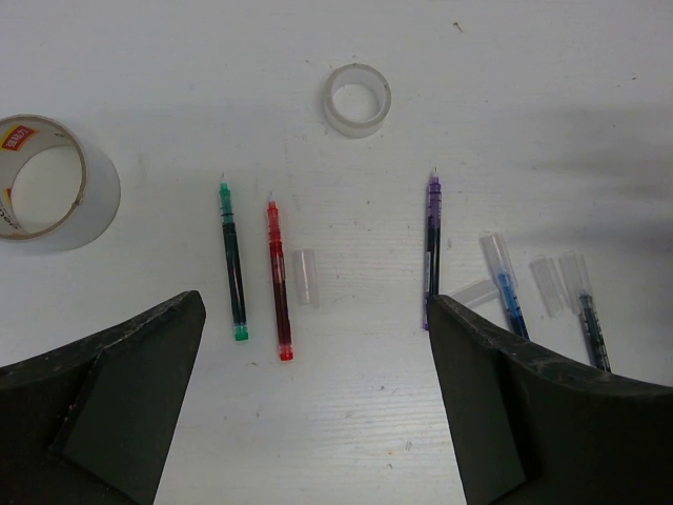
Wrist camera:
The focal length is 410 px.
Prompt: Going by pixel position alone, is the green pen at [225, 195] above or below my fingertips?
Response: Above.

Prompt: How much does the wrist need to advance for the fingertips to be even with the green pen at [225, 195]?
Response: 14.5 cm.

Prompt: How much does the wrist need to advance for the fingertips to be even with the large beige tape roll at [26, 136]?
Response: 16.1 cm.

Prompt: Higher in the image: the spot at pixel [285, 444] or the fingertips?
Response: The fingertips.

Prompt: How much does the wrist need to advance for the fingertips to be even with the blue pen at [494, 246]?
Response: 12.4 cm.

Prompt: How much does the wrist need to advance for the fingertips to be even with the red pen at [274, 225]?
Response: 12.7 cm.

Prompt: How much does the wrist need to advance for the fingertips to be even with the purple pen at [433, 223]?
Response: 13.3 cm.

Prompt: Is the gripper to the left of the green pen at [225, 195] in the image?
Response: No.

